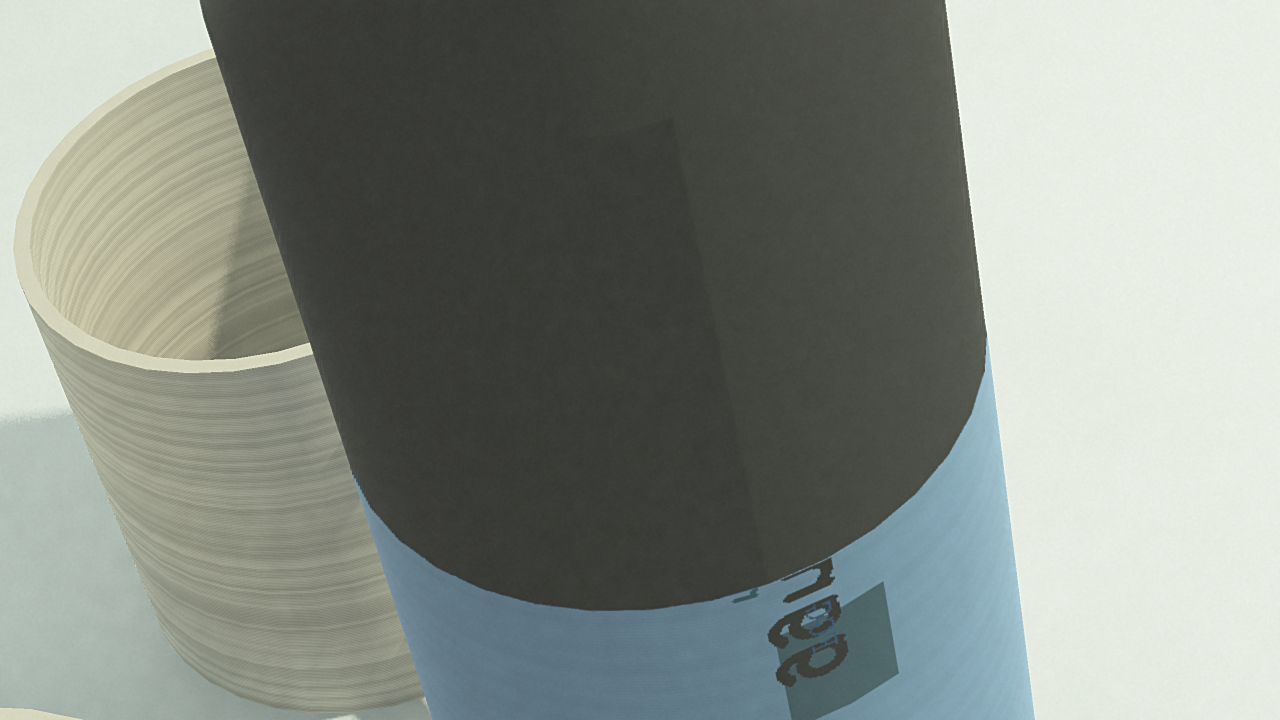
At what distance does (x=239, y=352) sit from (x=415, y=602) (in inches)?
9.03

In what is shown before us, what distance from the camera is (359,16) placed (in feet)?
1.159

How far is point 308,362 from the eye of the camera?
0.544 meters

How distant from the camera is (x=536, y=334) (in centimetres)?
37.2

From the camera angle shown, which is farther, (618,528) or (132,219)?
(132,219)

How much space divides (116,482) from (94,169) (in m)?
0.061

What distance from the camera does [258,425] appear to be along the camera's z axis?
1.813ft

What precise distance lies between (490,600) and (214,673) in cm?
21.2

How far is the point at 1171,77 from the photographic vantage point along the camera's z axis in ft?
2.287

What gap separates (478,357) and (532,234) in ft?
0.074

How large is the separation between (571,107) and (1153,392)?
30.4 cm

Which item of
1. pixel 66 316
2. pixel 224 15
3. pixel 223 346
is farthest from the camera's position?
pixel 223 346

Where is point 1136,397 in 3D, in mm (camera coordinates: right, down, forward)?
(97, 7, 631)

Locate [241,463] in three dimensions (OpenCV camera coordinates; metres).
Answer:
(-0.069, 0.018, 0.560)

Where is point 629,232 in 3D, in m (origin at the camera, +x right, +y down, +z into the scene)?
(-0.001, -0.014, 0.361)

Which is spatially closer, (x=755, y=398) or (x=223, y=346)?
(x=755, y=398)

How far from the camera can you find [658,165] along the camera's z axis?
1.165ft

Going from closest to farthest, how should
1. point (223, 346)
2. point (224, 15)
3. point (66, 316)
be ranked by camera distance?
point (224, 15), point (66, 316), point (223, 346)

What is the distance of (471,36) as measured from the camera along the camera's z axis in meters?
0.349

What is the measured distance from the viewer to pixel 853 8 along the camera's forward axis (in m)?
0.359

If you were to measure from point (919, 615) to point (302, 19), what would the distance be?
0.123 m

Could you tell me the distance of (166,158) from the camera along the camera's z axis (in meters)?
0.615

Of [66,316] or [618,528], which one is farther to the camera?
[66,316]
